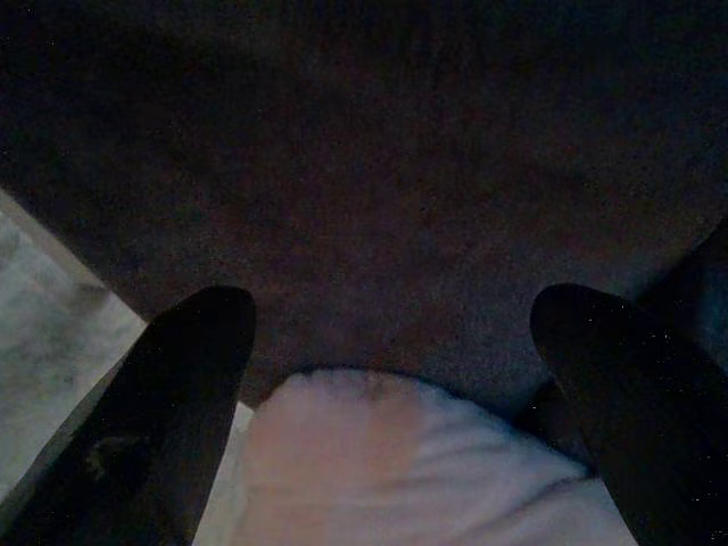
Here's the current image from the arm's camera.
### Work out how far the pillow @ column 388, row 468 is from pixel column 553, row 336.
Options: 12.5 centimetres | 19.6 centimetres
12.5 centimetres

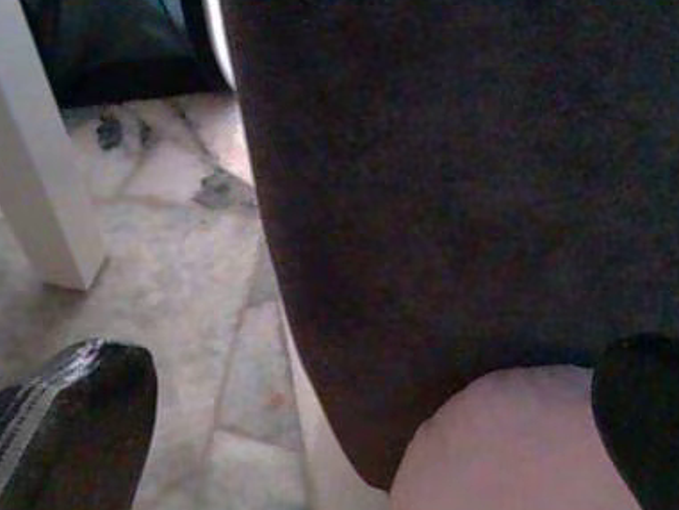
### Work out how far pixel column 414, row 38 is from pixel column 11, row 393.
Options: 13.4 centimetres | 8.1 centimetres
13.4 centimetres

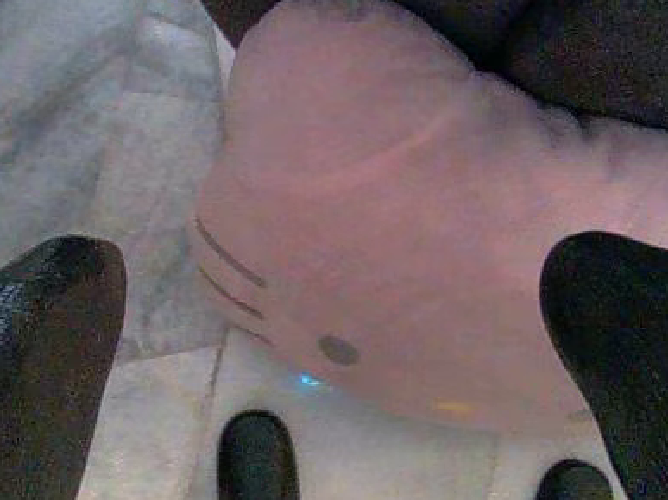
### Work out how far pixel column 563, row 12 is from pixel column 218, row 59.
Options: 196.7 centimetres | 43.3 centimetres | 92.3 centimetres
43.3 centimetres

